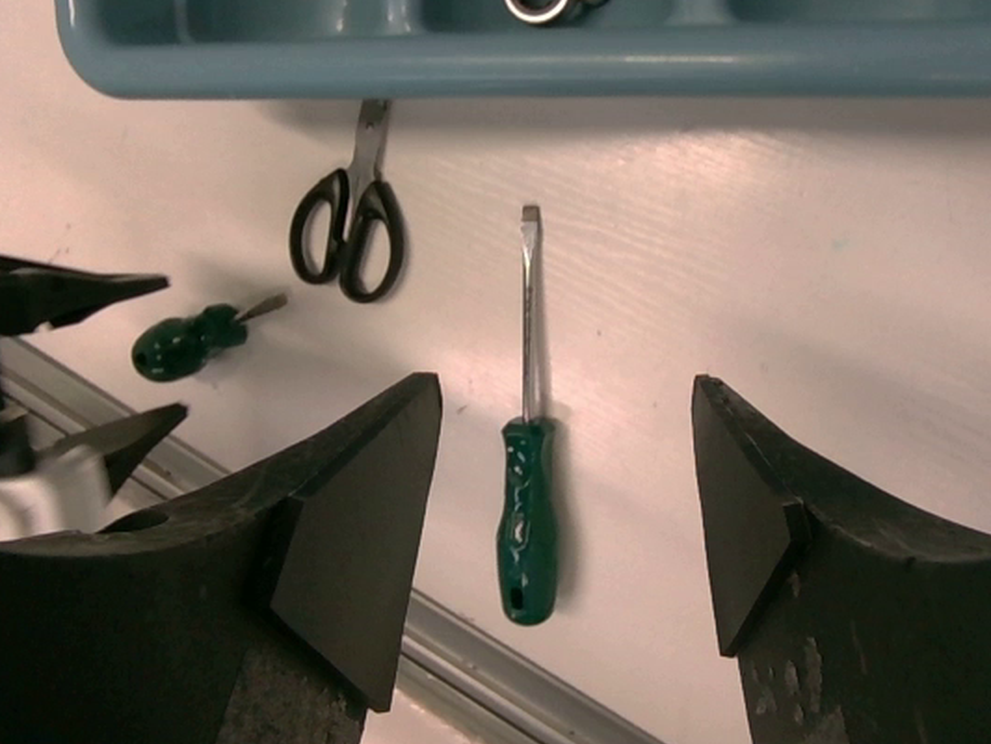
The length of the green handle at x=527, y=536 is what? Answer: 9.2 cm
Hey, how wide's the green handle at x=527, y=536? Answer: 2.5 cm
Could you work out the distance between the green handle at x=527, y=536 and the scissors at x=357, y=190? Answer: 18.6 cm
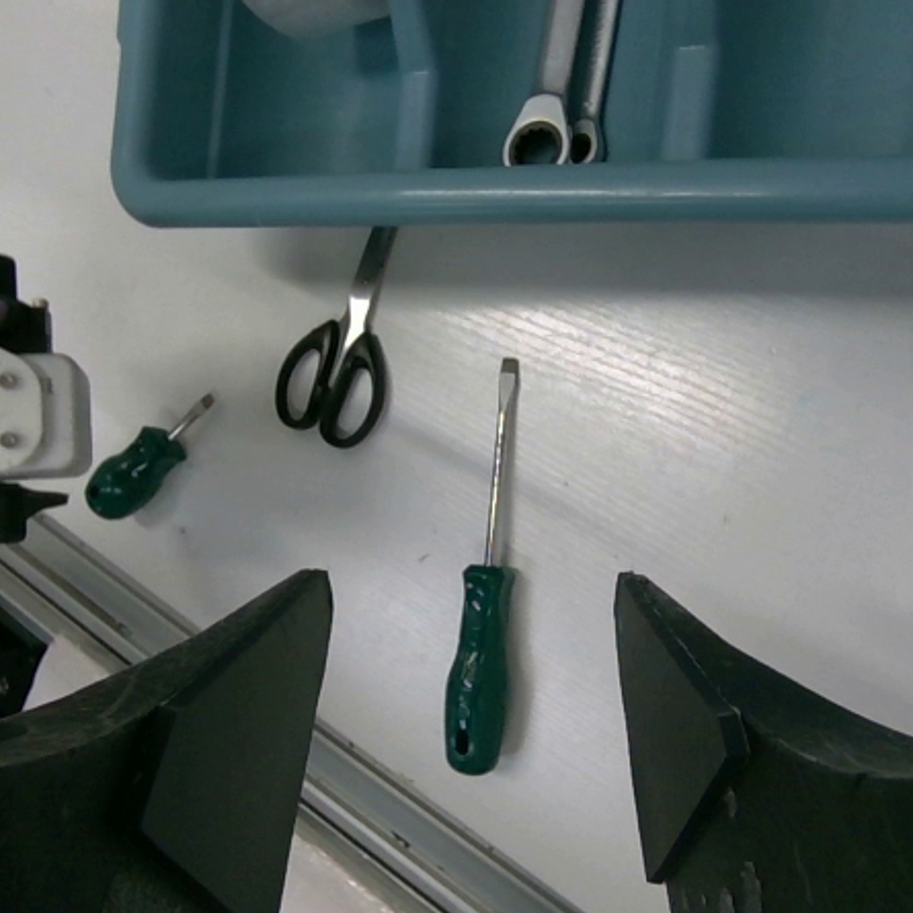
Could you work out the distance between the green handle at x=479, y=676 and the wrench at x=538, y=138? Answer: 24.7 cm
